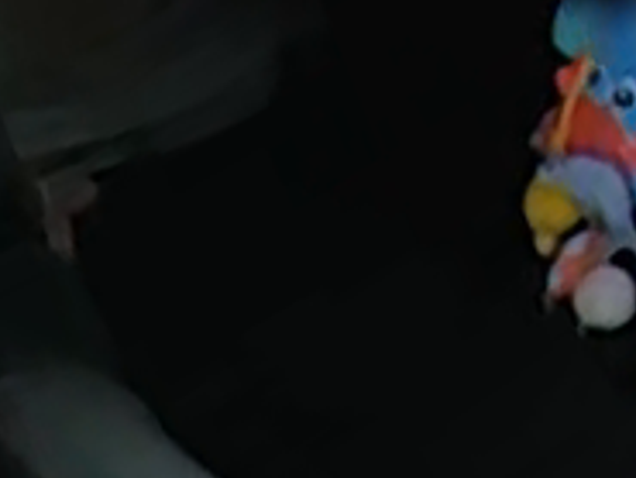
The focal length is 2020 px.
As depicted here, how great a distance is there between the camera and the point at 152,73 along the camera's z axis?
1.889 m

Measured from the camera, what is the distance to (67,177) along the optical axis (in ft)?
6.042

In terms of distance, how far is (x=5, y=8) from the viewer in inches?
70.57

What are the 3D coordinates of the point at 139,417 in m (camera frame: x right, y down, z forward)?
(-0.098, 0.099, 1.130)

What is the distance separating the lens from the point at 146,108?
1.885 meters

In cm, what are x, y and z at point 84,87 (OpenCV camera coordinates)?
(-20.8, -13.5, 184.3)

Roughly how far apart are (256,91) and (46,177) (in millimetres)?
236

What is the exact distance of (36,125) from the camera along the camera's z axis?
182.3cm

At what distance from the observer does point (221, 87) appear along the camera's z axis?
1937mm

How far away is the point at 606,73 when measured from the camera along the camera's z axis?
1.464 m

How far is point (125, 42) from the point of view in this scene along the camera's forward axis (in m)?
1.863

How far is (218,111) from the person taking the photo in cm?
193.9

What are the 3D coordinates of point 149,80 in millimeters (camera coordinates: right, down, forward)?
(-154, -145, 1886)
